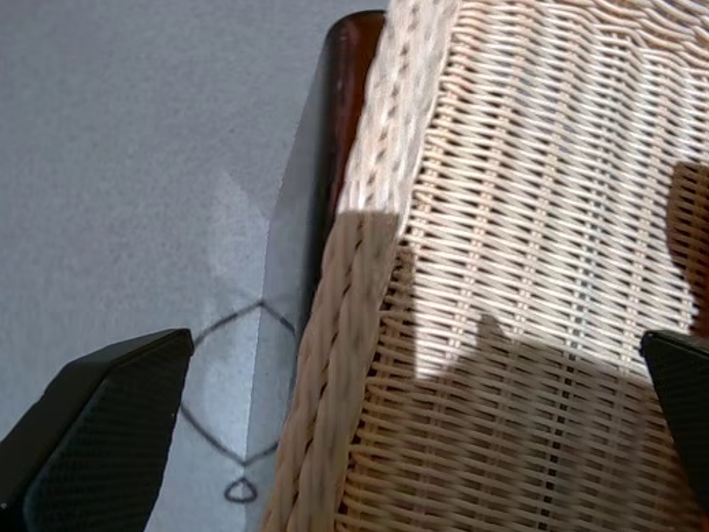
The spot at [633, 257] sits twenty-three centimetres from the camera.
Behind the spot at [585, 194], at a greater camera distance, sits the spot at [62, 139], by thirty-six centimetres.
Between the spot at [96, 363] and the spot at [37, 7], the lens is nearest to the spot at [96, 363].
In camera coordinates, the spot at [621, 332] has a depth of twenty-three centimetres.
The camera depth at the spot at [176, 206] is fifty-eight centimetres.
The real-world distance between the spot at [621, 332] and the spot at [585, 194] is approximately six centimetres.
